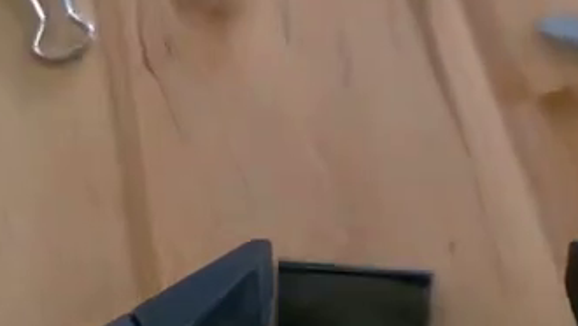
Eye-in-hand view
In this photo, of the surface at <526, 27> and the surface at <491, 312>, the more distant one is the surface at <526, 27>.
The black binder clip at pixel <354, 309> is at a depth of 12.2 cm.
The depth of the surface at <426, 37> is 14.3 cm.
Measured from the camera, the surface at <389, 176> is 13.3 cm away.
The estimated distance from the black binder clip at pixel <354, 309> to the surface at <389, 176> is 3.2 cm.
